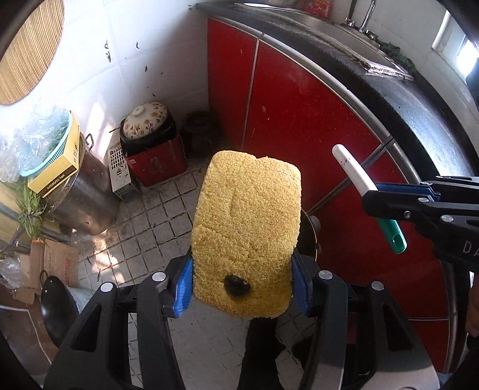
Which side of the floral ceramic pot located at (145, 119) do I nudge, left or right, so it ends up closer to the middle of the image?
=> left
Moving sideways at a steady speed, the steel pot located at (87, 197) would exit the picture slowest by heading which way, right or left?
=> right
